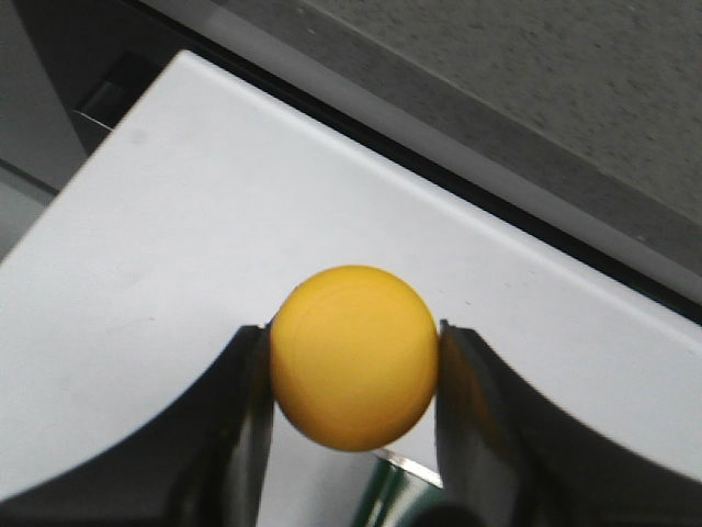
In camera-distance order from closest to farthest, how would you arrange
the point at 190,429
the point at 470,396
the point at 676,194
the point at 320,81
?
the point at 190,429, the point at 470,396, the point at 676,194, the point at 320,81

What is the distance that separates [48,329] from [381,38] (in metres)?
0.24

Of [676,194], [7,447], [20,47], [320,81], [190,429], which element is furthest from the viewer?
[20,47]

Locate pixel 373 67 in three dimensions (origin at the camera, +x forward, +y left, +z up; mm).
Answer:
(315, -12, 101)

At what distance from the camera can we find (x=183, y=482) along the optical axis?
63 mm

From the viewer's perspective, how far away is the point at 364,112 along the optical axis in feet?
1.20

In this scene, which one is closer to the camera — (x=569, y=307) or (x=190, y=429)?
(x=190, y=429)

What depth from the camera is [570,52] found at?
326 millimetres

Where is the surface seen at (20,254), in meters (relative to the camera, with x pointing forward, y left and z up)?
(0.315, 0.191, -0.008)

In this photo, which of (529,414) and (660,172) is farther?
(660,172)

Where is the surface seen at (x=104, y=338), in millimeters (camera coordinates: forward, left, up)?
(307, 140, -55)

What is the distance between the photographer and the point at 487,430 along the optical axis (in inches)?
3.45

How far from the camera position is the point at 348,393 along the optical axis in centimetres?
9.0

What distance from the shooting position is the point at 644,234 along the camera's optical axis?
1.082 feet

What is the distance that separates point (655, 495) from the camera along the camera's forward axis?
0.212ft

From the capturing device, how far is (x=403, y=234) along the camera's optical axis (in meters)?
0.37

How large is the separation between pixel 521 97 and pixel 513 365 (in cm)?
17.0

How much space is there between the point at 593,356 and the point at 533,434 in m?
0.32

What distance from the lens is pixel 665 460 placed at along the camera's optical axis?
13.99 inches

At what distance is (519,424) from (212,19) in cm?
34.2

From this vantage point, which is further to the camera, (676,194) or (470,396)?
(676,194)

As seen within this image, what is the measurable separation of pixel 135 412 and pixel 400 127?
0.776 feet

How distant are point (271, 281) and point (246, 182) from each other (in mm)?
70
